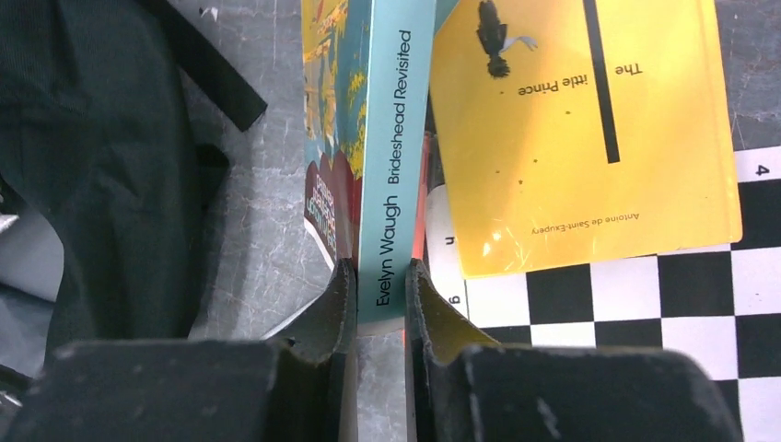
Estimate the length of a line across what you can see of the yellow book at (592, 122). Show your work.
Actual span ~ 14.7 cm
Opposite edges: (439, 143), (726, 105)
Apparent span = sqrt((726 - 439)**2 + (143 - 105)**2) = 290 px
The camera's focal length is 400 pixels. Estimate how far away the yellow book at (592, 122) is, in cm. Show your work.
Depth = focal length * actual span / apparent span = 400 * 14.7 / 290 = 20.3 cm
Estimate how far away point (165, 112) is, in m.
0.22
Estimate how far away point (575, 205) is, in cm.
21.9
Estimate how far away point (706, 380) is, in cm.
3.2
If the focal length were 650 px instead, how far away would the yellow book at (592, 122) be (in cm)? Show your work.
Depth = focal length * actual span / apparent span = 650 * 14.7 / 290 = 32.9 cm
